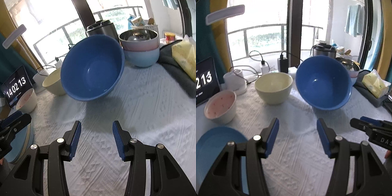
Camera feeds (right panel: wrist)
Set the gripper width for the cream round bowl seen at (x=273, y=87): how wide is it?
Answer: About 0.10 m
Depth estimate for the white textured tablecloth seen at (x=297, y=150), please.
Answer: About 0.18 m
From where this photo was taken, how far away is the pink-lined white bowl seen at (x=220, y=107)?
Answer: About 0.23 m
